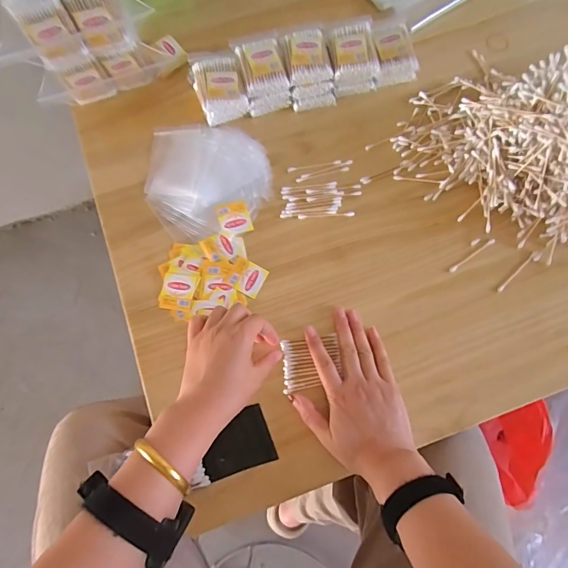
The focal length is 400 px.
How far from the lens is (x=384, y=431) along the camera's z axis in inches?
16.47

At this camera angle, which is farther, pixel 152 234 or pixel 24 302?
pixel 24 302

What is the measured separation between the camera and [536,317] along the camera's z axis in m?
0.475

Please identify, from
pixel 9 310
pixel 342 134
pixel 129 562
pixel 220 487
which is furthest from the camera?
pixel 9 310

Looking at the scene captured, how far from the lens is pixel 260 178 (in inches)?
20.64

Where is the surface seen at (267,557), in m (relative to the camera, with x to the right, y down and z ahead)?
(-0.036, 0.582, 0.858)

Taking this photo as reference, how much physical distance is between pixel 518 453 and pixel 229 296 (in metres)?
0.528

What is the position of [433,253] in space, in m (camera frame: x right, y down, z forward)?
(0.185, -0.038, 0.500)

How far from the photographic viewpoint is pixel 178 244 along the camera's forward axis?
1.681 feet

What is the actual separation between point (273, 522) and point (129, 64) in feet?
2.764

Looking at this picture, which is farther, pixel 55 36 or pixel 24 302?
pixel 24 302

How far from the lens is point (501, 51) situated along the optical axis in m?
0.568

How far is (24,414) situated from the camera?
94.3 cm

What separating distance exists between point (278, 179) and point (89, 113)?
0.926ft

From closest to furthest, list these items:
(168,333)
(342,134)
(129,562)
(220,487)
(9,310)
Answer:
(129,562) < (220,487) < (168,333) < (342,134) < (9,310)

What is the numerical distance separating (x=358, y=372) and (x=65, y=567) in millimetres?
303

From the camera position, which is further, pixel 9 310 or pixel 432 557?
pixel 9 310

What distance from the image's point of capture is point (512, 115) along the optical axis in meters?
0.466

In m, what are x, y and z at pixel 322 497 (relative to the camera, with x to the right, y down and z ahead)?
(0.064, 0.351, 0.663)

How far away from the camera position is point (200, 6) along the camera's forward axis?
625mm

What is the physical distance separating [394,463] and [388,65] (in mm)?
484

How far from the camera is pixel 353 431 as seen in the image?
0.420 meters

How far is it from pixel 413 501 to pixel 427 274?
0.841 feet
